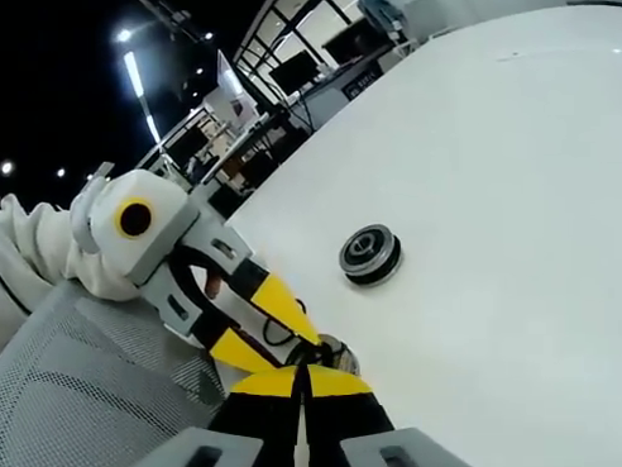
distant one of the point at column 66, row 172, the point at column 460, row 306:
point at column 66, row 172
the point at column 429, row 118 depth (centimeters):
30.1
farther-by the point at column 244, row 361 vs the point at column 186, row 456 (centimeters):
9.3
camera-nearest of the point at column 508, row 214 and the point at column 216, row 271:
point at column 508, row 214
dist the point at column 186, row 456 to the point at column 66, row 172 (centimeters):
473.4
line length the point at column 460, row 306 to the point at column 429, row 118 (centimeters):
27.0
